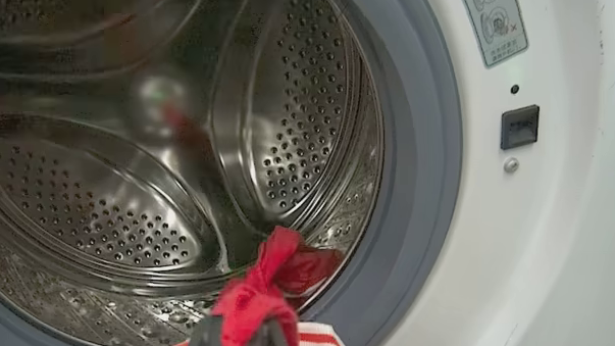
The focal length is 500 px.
From the lens, pixel (x=293, y=89) is about 55 centimeters away.
The depth at pixel (x=564, y=108) is 29 centimeters.
Measured in 3D, the distance from pixel (x=487, y=22) to pixel (x=253, y=93) is 31 centimeters.
A straight line from pixel (x=293, y=89) to pixel (x=564, y=108) would be 31 centimeters long.
Looking at pixel (x=53, y=170) and pixel (x=549, y=165), the one further back is pixel (x=53, y=170).
The camera sees pixel (x=253, y=93) at a depth of 54 centimeters.
In the depth comparison of pixel (x=595, y=281) and pixel (x=487, y=22), the closer one is pixel (x=487, y=22).
A straight line from pixel (x=549, y=165) to pixel (x=53, y=170) would be 44 centimeters long.
